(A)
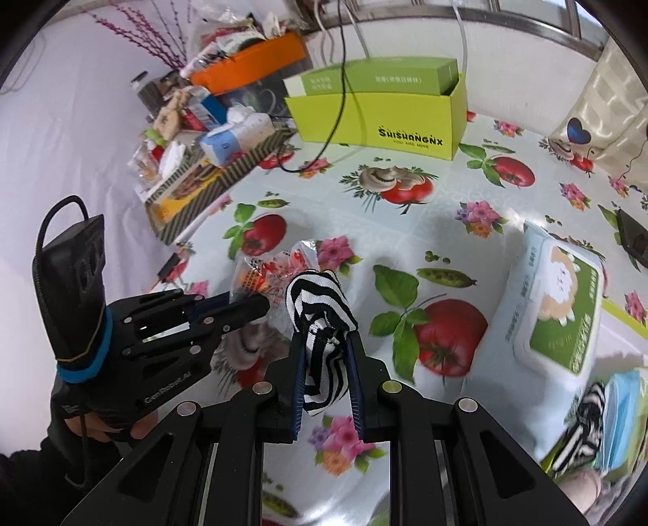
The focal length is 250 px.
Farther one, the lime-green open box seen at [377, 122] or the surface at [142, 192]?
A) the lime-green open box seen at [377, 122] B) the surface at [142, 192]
B)
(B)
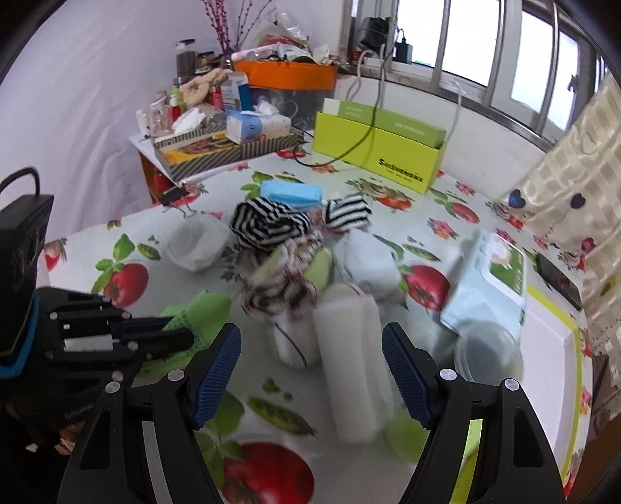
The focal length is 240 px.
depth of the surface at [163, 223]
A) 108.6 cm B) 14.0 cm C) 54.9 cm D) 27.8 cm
D)
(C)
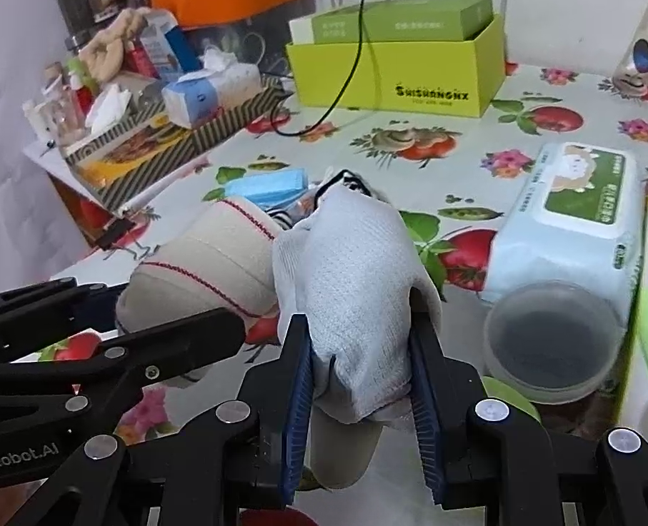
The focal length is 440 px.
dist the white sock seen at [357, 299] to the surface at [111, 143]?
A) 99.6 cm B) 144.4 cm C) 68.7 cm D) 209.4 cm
C)
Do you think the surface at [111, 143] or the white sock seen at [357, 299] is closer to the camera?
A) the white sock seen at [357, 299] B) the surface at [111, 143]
A)
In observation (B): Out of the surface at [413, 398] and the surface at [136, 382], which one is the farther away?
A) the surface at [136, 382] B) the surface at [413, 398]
A)
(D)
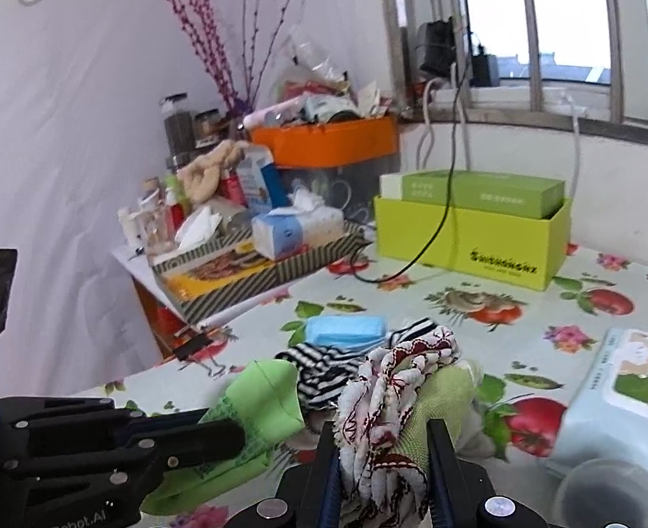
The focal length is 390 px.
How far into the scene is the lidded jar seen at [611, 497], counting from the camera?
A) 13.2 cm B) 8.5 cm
A)
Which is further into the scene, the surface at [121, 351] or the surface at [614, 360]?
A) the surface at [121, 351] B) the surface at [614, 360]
A)
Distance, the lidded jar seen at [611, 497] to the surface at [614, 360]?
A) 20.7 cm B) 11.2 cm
B)
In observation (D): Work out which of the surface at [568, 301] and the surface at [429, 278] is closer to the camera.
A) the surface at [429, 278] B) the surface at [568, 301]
B)
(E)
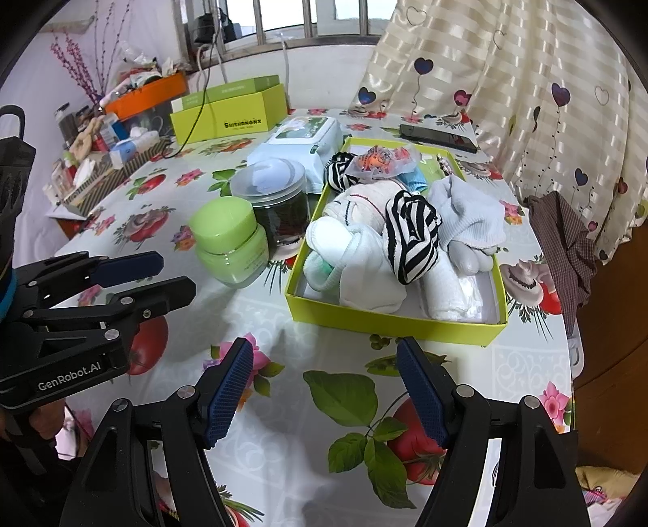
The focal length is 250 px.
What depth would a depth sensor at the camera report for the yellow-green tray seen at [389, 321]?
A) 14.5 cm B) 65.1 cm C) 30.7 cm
A)
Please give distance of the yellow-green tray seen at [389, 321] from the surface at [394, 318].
0.5 cm
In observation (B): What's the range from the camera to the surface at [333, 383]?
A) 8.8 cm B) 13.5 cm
B)
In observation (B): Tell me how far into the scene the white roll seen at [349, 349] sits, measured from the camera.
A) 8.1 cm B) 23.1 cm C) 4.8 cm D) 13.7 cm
D)
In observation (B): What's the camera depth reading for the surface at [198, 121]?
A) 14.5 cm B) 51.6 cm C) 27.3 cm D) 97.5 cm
B)
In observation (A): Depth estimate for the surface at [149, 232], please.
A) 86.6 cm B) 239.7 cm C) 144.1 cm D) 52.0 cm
A)
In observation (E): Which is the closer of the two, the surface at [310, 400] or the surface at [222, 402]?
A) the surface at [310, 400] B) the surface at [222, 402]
B)
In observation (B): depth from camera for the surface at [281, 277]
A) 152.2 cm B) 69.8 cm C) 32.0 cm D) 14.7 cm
D)
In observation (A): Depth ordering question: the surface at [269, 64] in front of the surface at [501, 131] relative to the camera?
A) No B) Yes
A)
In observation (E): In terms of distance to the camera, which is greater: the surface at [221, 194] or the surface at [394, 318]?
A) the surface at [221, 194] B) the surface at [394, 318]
A)
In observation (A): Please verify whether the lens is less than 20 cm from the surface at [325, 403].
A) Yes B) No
A)
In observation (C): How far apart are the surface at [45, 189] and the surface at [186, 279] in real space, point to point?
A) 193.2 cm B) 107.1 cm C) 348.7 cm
B)
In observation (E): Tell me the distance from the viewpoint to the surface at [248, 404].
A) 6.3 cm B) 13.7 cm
B)
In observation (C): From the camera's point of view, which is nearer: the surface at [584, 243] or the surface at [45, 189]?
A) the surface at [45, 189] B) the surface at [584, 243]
B)
